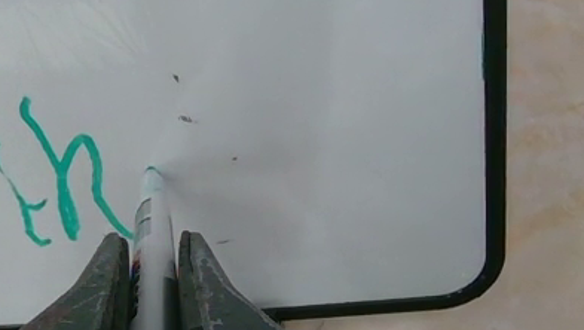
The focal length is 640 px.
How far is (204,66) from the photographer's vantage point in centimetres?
19.5

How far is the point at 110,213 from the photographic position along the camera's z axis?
0.22 m

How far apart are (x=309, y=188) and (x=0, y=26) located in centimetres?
11.1

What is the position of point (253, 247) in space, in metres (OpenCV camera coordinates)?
(-0.014, 0.028, 0.224)

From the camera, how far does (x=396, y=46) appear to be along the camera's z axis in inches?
7.58

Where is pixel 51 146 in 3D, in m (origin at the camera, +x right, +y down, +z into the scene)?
(-0.081, -0.006, 0.206)

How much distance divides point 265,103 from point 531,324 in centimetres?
13.3

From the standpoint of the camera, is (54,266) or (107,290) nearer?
(107,290)

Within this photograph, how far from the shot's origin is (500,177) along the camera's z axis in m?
0.21

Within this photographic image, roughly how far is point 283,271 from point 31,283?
0.10 metres

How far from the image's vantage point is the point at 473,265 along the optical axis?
228mm

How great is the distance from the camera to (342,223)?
22.0 cm

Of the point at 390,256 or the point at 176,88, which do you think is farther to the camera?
the point at 390,256

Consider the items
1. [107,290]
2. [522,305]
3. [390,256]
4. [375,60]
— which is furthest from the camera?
[522,305]

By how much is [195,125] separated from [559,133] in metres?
0.16

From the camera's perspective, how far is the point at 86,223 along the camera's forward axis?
0.22m

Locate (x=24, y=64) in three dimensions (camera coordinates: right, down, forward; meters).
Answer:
(-0.085, -0.032, 0.193)

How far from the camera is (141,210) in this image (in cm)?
18.1

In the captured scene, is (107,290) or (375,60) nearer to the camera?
(107,290)

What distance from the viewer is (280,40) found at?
0.19 m

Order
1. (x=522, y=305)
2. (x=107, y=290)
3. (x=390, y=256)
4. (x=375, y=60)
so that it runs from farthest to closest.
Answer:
(x=522, y=305)
(x=390, y=256)
(x=375, y=60)
(x=107, y=290)

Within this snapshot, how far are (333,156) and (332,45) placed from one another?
0.04m

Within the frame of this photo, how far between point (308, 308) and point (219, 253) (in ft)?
0.13
